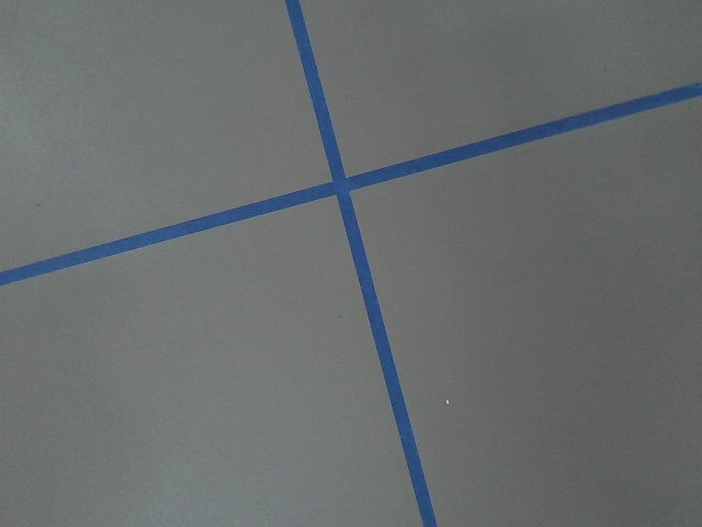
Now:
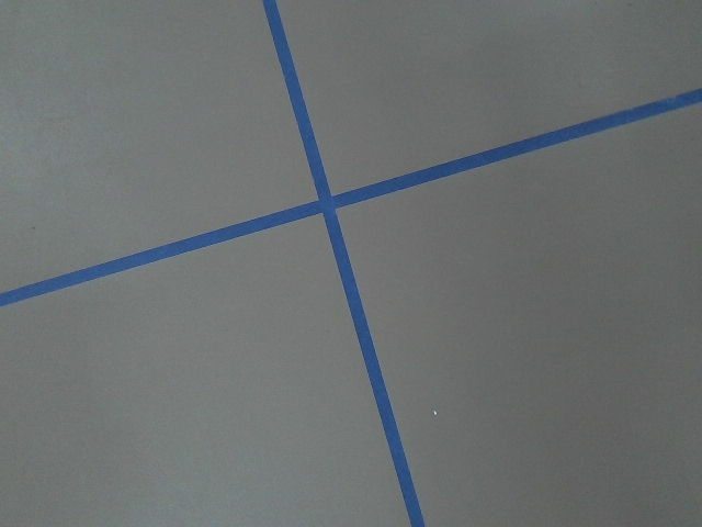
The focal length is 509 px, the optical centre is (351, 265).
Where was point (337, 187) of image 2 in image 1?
[351, 168]
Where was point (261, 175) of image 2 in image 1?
[273, 154]
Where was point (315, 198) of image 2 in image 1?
[328, 179]
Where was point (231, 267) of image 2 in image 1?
[241, 249]
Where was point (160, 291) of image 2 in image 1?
[167, 272]
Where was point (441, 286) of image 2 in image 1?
[457, 272]
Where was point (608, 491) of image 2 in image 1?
[623, 486]
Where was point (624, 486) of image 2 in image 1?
[640, 482]
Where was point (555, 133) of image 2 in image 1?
[578, 117]
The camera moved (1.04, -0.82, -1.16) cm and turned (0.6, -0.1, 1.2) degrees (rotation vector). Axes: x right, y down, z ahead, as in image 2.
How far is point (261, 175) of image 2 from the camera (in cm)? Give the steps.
Match in image 1: (273, 154)
Lens distortion: small
Without the rotation = (273, 154) rotated by (-0.6, 0.1, -1.2) degrees = (272, 161)
Parallax in y = 161 − 175 = -14 px
Pixels from centre = 161 − 265 = -104 px
Depth = (focal length × move down − pixels from centre × move ahead) ÷ parallax = (509 × (-0.82) − (-104) × (-1.16)) ÷ (-14) = (-417.38 − 120.64) ÷ (-14) = -538.02 ÷ (-14) = 38.4 cm
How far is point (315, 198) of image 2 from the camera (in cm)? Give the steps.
Match in image 1: (328, 179)
Lens distortion: small
Without the rotation = (328, 179) rotated by (-0.6, 0.1, -1.2) degrees = (327, 185)
Parallax in y = 185 − 198 = -13 px
Pixels from centre = 185 − 265 = -80 px
Depth = (focal length × move down − pixels from centre × move ahead) ÷ parallax = (509 × (-0.82) − (-80) × (-1.16)) ÷ (-13) = (-417.38 − 92.8) ÷ (-13) = -510.18 ÷ (-13) = 39.2 cm
